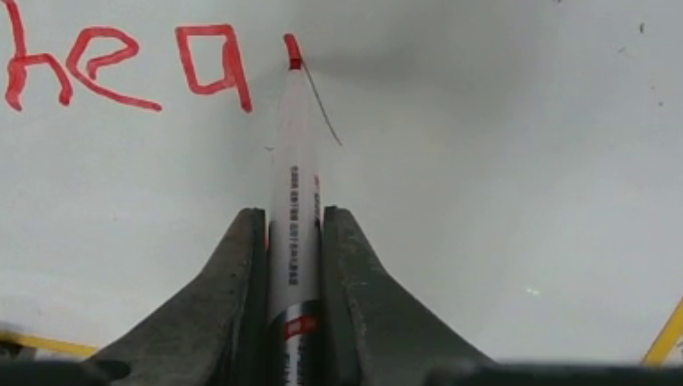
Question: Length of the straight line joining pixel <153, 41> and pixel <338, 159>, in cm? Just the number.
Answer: 5.9

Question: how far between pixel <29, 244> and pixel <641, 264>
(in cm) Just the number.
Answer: 19.1

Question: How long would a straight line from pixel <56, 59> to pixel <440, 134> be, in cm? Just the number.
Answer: 10.2

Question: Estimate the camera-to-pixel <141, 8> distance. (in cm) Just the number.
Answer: 18.3

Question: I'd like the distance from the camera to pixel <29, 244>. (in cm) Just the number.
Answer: 25.2

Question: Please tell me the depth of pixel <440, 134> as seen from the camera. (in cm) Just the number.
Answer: 20.3

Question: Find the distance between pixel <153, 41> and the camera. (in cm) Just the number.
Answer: 18.9

